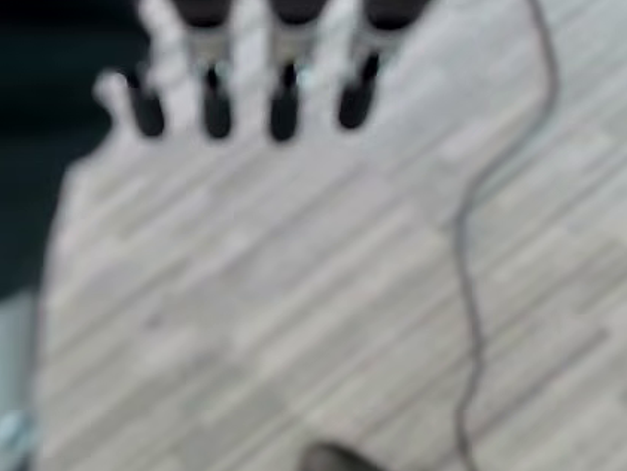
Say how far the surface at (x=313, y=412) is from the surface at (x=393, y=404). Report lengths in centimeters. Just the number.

9.6

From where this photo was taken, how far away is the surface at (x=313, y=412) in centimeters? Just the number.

58.3

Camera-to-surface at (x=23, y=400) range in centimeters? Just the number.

18.8

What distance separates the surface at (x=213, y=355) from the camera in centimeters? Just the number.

61.1

